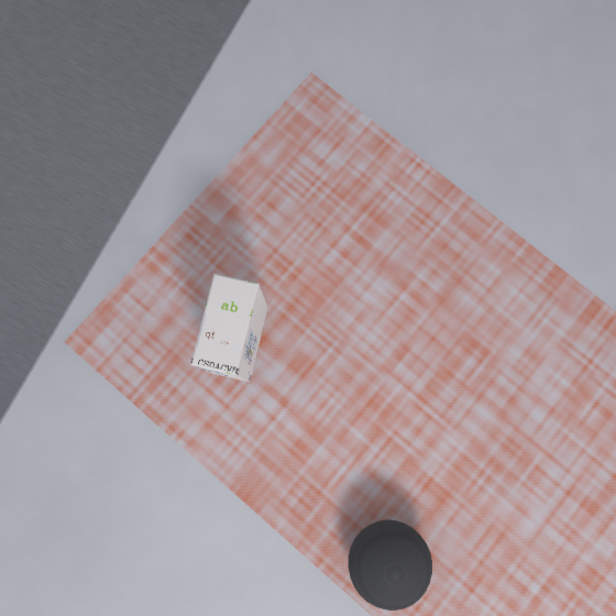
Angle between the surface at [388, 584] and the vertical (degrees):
74 degrees
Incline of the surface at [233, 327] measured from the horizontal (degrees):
0 degrees
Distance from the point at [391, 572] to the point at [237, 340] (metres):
0.13 metres
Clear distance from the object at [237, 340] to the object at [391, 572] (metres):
0.09 metres
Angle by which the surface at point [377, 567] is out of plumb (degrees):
65 degrees
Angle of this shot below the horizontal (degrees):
81 degrees
